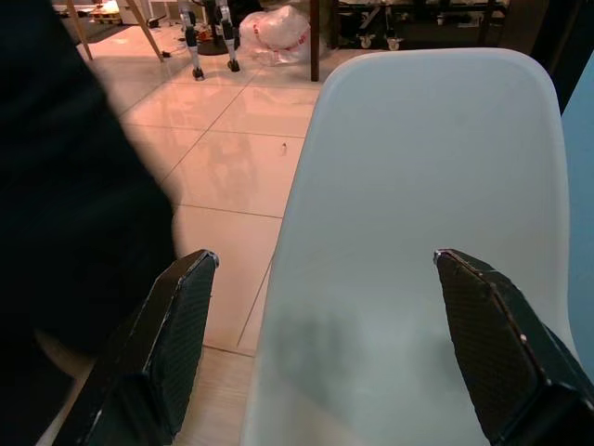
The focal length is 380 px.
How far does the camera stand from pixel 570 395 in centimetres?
6.3

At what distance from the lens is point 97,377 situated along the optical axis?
0.214 ft

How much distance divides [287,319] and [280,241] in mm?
105

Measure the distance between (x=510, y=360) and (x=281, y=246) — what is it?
1.241 ft

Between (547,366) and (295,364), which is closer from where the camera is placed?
(547,366)

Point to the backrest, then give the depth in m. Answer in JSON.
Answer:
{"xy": [437, 177], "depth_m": 0.413}

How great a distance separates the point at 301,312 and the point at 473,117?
29.6 cm

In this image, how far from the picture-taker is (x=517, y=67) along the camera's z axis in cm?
36.3

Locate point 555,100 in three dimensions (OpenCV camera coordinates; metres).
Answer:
(0.246, -0.118, 0.364)

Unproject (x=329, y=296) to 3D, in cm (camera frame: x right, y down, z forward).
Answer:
(3.7, 9.3, 47.7)

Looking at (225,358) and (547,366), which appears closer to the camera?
(547,366)

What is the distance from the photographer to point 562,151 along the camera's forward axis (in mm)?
370

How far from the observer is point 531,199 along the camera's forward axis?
1.295 feet

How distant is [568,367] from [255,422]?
42.7 centimetres

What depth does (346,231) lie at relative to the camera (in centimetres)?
44.4

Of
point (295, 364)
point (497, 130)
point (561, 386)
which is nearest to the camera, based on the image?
point (561, 386)

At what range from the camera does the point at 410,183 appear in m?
0.42

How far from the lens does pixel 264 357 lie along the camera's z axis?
18.48 inches
